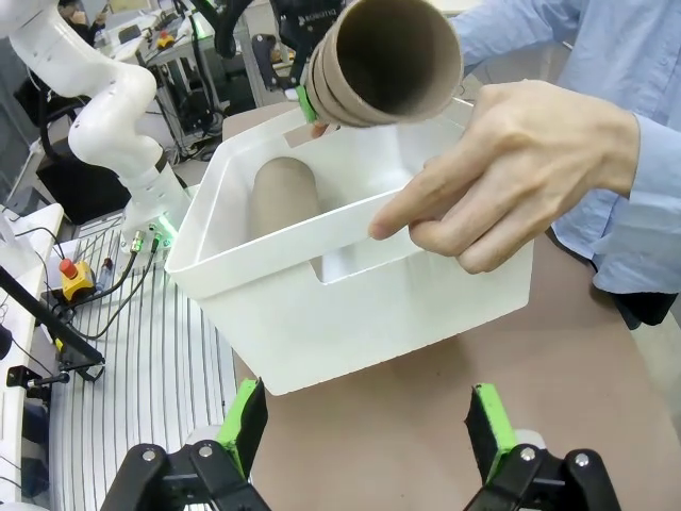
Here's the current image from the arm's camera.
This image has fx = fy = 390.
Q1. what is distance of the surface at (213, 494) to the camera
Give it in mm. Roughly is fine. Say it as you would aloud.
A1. Seventy-five millimetres

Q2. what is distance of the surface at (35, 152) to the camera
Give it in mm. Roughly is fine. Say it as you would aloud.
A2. Three thousand one hundred fifty-eight millimetres

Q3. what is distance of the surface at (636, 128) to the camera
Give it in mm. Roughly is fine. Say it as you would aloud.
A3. One hundred fifty-nine millimetres

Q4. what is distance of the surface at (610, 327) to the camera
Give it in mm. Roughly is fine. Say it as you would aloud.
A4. Four hundred eighty-seven millimetres

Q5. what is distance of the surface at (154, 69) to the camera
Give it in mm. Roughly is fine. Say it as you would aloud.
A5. One thousand eight hundred sixty-one millimetres

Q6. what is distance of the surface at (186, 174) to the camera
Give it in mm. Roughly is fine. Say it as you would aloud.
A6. Two thousand one hundred seventy-two millimetres

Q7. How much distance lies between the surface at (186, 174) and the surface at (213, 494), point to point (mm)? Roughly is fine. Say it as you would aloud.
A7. Two thousand three hundred seventy-eight millimetres

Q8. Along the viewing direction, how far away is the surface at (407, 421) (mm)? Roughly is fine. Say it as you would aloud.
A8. Four hundred fifty-seven millimetres

